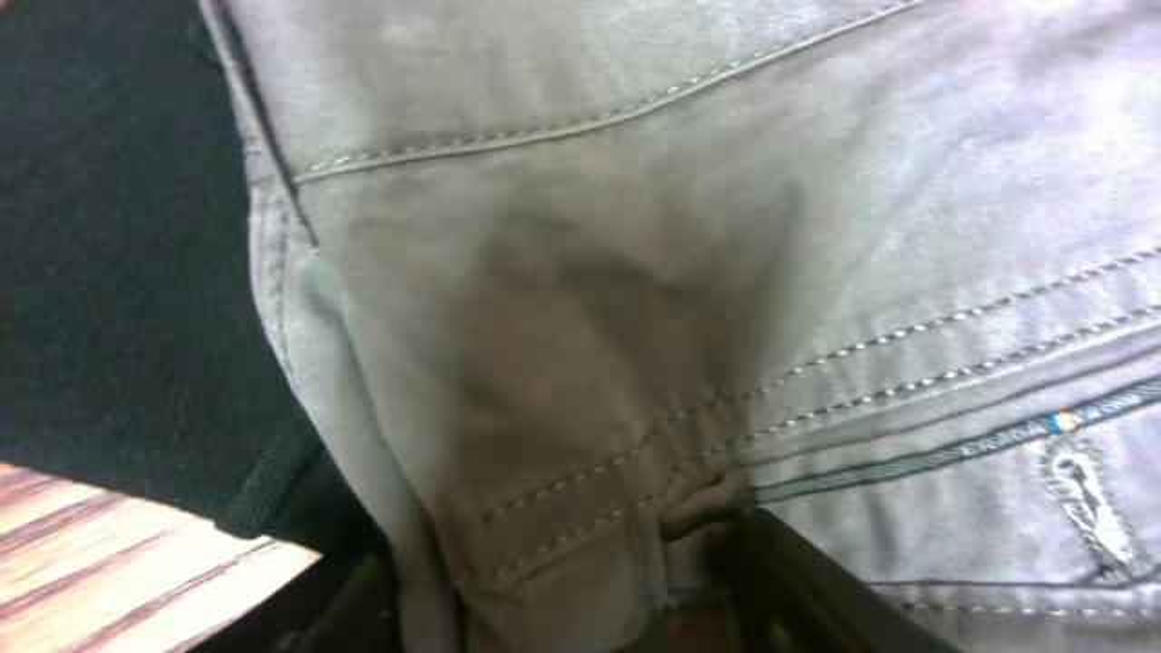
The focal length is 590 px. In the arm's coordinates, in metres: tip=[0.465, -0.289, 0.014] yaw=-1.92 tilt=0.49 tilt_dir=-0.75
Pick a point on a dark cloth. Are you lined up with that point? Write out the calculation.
Dark cloth: at (151, 410)
Spot straight below the gripper: (574, 540)
Gap right in the image ~ -0.069 m
Gap up in the image ~ 0.020 m
Image right, in the arm's axes = (cos(yaw), sin(yaw)) = (cos(-1.92), sin(-1.92)) = (-0.342, -0.940)
Image up, in the arm's axes = (-sin(yaw), cos(yaw)) = (0.940, -0.342)
Move = gap right * image right + gap up * image up = -0.069 * (-0.342, -0.940) + 0.020 * (0.940, -0.342) = (0.042, 0.058) m
Goal = tip + move = (0.465, -0.289) + (0.042, 0.058) = (0.507, -0.231) m
Distance to move = sqrt(0.042**2 + 0.058**2) = 0.072 m
Lined up (within 0.02 m)? 0.072 >= 0.02, so no
